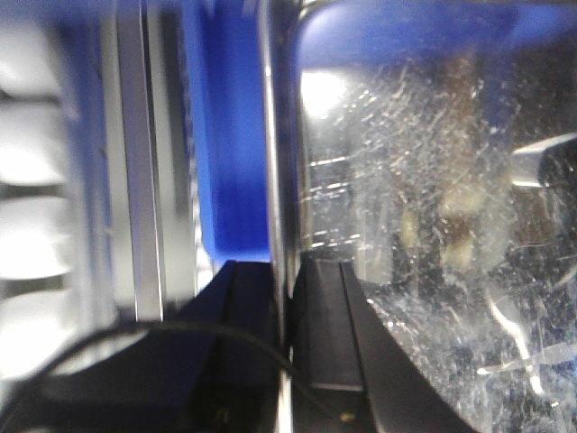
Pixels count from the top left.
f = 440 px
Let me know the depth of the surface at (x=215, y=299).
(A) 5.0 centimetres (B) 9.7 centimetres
(B)

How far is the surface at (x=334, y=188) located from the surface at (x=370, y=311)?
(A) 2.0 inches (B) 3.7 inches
(A)

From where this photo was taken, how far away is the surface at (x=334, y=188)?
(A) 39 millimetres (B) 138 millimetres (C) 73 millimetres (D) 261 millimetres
(B)

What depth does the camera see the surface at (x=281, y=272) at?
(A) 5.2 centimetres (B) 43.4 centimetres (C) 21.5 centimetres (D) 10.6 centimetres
(D)

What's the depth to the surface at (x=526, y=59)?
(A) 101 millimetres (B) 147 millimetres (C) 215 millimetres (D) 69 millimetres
(B)

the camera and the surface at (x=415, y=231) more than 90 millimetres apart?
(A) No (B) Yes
(B)

